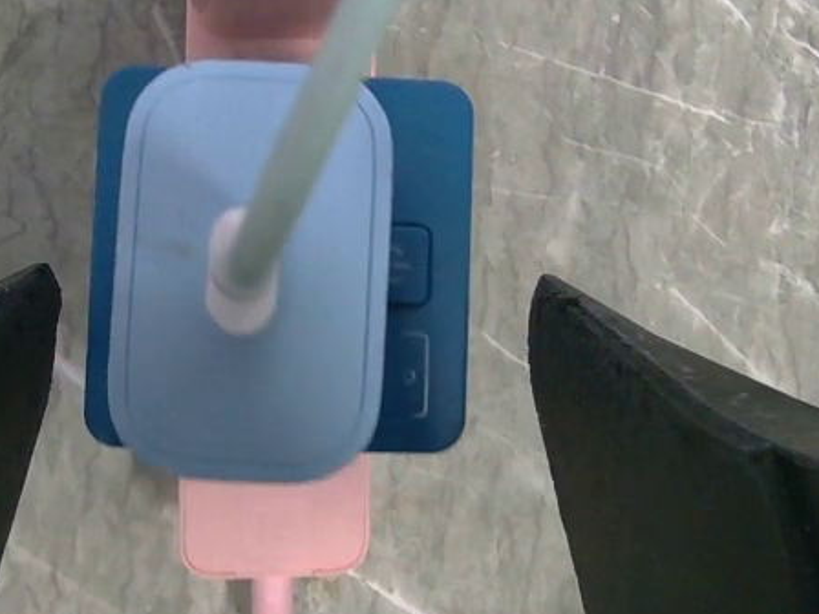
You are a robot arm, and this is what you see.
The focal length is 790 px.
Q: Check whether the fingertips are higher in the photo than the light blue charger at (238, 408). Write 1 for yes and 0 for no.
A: 1
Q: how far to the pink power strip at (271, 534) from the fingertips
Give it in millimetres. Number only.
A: 67
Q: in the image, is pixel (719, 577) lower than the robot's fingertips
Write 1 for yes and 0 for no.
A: 1
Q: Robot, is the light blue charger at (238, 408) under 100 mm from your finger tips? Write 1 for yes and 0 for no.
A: 1
